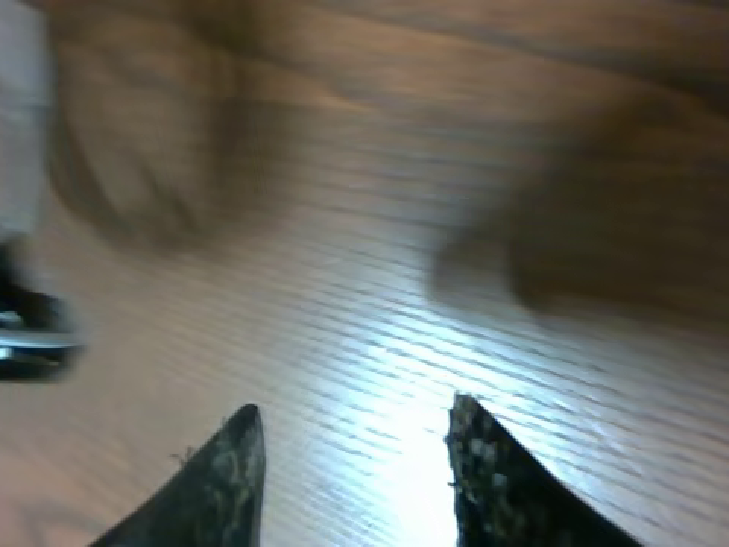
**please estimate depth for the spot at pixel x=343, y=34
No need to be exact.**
12 centimeters

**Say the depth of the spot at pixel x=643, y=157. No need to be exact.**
10 centimeters

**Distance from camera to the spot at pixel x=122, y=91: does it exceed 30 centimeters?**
no

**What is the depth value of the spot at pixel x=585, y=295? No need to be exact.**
11 centimeters

